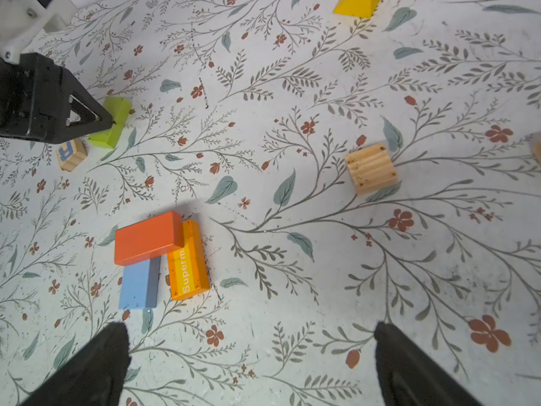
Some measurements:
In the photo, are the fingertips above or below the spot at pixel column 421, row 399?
Above
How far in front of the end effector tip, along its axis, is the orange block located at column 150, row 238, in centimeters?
13.0cm
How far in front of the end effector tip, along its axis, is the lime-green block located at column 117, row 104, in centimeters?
28.5cm
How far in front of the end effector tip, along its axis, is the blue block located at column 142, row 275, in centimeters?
12.2cm
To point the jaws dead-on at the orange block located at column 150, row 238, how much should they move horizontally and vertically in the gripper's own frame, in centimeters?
Left: 8.3cm and down: 6.0cm
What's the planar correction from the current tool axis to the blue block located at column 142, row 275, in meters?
Left: 0.094m and down: 0.091m
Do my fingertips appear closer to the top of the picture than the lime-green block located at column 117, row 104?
No
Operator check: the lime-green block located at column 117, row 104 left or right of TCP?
Left
